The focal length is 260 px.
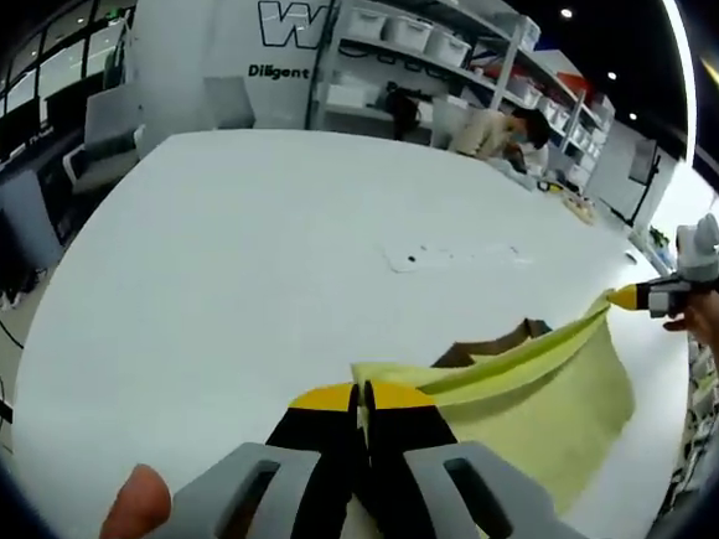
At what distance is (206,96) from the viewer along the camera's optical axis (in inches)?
41.71

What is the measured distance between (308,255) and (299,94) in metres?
2.248

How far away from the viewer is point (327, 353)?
0.201 m

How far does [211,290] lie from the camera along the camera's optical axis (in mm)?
218

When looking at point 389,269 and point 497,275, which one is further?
point 497,275

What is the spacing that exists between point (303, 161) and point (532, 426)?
0.550 m

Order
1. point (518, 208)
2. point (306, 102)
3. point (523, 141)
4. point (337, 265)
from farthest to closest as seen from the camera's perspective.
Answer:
point (306, 102)
point (523, 141)
point (518, 208)
point (337, 265)

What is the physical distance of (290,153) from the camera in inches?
20.66

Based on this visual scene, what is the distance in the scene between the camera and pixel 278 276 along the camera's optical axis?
250 mm

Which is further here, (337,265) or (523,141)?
(523,141)

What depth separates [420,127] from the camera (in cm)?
178.0

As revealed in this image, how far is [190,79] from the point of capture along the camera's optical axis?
4.168 feet

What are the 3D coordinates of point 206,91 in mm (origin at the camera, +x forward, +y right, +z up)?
(1042, -871, 1000)

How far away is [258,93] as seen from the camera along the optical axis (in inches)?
68.97

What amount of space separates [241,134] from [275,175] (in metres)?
0.319

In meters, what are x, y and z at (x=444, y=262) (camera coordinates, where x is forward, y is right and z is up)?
(0.326, 0.109, 0.009)

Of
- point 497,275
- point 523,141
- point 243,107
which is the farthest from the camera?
point 243,107

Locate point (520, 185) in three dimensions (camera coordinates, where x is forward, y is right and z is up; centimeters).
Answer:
(82.8, 60.8, 31.7)

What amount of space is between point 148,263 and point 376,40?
1.848 meters

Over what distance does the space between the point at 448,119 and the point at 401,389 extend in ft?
5.478

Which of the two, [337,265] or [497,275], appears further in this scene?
[497,275]

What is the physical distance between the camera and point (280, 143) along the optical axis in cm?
56.9

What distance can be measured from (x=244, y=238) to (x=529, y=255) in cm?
45.6
